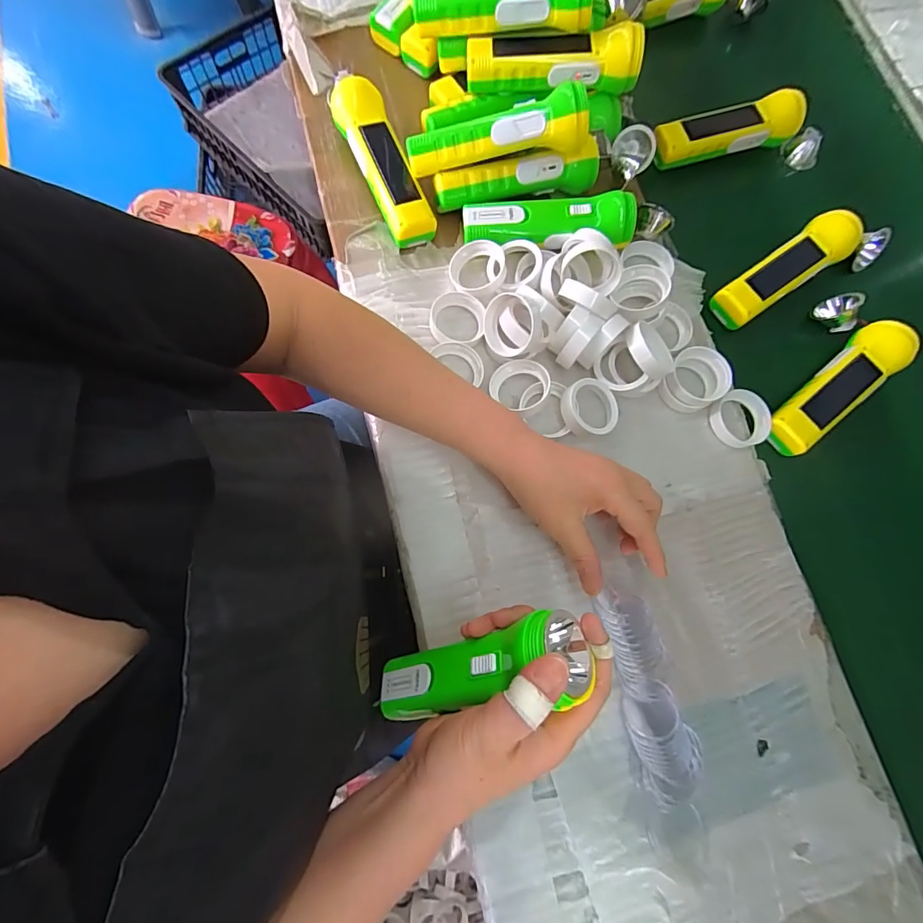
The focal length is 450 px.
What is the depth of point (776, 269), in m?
0.416
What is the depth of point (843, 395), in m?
0.389
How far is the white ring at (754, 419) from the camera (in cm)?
41.3
